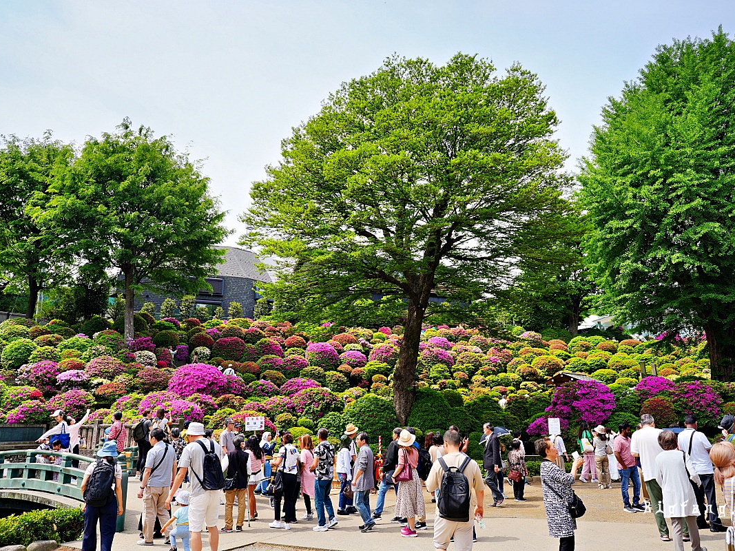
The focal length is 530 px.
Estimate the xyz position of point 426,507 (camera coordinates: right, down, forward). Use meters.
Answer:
(1.21, 4.78, 11.01)

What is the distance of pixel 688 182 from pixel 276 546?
17.5 metres

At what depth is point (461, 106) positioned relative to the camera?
16381mm

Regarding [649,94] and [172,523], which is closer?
[172,523]

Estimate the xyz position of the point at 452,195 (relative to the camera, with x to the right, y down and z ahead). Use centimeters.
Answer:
(245, -232, 1539)

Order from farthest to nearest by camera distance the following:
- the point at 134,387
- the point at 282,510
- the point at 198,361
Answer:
the point at 198,361 > the point at 134,387 > the point at 282,510

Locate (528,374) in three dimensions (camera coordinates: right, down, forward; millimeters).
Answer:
(7598, 4653, 24993)

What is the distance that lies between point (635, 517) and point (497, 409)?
8.91 metres

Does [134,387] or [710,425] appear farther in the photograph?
[134,387]

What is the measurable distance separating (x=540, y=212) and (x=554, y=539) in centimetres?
1050

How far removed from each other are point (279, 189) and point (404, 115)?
4736 millimetres

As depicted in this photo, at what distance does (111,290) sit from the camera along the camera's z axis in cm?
3309

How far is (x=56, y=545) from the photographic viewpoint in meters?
8.75

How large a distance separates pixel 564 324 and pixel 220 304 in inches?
1031

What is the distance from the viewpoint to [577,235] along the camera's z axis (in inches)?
671

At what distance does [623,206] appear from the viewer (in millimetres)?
19458

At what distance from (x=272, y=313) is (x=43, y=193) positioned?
1604 centimetres

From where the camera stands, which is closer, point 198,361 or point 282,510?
point 282,510

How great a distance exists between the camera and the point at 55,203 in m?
25.1

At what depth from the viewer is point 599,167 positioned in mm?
21458

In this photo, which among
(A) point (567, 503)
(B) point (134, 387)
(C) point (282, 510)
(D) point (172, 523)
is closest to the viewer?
(A) point (567, 503)

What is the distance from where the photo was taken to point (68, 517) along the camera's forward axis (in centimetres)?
941

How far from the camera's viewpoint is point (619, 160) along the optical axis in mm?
19970
